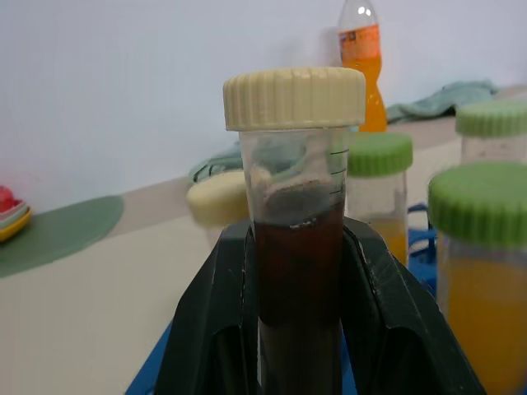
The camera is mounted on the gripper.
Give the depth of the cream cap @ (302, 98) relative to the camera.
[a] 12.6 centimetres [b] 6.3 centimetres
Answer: [b] 6.3 centimetres
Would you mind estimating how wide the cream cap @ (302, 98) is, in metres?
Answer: 0.011 metres.
